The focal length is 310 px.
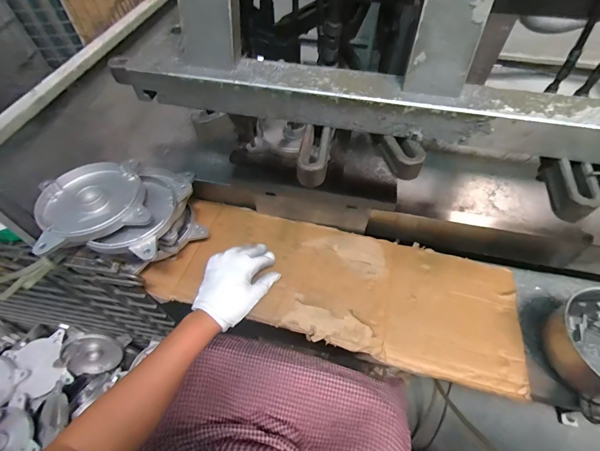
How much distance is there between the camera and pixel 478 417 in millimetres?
1074

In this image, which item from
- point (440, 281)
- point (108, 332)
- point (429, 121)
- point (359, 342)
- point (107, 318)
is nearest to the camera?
point (429, 121)

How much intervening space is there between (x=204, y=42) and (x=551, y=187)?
0.39 metres

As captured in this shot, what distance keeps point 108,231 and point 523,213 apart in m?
0.67

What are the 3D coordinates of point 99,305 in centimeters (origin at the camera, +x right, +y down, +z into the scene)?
(-39.7, 15.7, 62.0)

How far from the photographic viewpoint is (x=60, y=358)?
786 mm

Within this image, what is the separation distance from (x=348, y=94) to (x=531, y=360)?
0.46m

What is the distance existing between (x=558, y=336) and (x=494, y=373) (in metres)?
0.10

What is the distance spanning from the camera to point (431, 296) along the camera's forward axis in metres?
0.51

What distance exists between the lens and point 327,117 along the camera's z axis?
0.34 m

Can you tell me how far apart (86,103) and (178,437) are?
578 millimetres

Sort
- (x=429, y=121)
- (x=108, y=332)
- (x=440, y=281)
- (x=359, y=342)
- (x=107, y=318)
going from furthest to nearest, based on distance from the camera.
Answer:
(x=108, y=332)
(x=107, y=318)
(x=440, y=281)
(x=359, y=342)
(x=429, y=121)

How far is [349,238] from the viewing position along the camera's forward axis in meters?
0.58

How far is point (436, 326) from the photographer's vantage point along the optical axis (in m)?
0.48

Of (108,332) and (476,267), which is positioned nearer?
(476,267)

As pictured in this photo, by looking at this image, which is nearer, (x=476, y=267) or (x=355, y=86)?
(x=355, y=86)

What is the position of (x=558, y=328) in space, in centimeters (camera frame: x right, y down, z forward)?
(36.3, 14.5, 44.0)

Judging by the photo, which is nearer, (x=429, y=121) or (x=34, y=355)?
(x=429, y=121)

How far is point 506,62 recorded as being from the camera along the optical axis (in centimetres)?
107.9

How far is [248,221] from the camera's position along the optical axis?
0.60m

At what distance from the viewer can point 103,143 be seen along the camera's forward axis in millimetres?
621

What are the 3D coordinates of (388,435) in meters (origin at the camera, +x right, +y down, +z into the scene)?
(0.153, 0.362, 0.542)

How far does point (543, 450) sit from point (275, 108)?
57.66 inches
